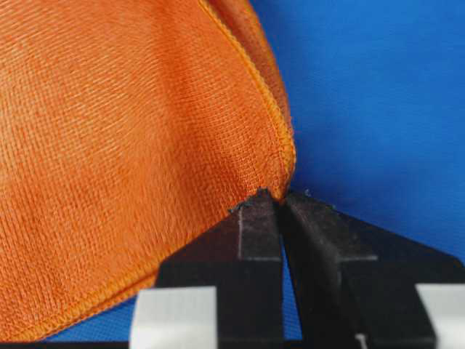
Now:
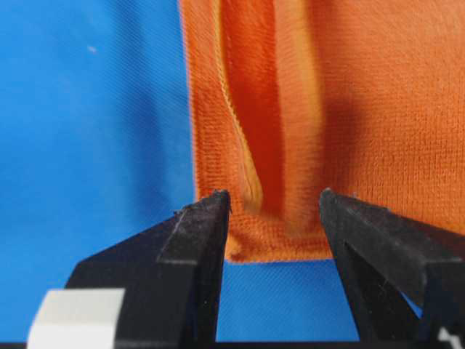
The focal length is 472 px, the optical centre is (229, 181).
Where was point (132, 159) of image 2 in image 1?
out of view
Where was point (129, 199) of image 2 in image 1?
out of view
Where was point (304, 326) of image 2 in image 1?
out of view
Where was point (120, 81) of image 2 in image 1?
out of view
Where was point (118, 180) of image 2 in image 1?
out of view
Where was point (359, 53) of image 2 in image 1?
out of view
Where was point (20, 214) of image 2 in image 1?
out of view
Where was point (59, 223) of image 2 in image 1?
out of view
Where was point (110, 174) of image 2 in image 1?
out of view
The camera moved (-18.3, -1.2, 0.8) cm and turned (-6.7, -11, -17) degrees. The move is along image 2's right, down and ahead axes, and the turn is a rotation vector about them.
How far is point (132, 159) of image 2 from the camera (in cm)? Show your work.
Same point in image 1: out of view, so can't triangulate
Depth: about 21.2 cm
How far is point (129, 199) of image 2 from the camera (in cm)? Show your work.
Same point in image 1: out of view, so can't triangulate
Depth: about 21.1 cm
